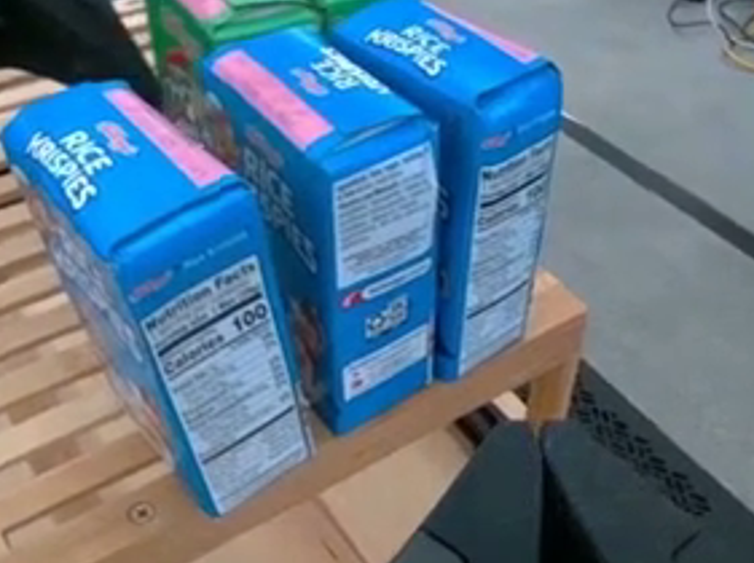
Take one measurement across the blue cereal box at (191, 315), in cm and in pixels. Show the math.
Actual span ≈ 13.6 cm
Endpoints: (89, 84), (266, 484)
Span in the image = sqrt((266 - 89)^2 + (484 - 84)^2) = 437 px
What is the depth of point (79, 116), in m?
0.24
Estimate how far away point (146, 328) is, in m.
0.22
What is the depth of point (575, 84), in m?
2.60
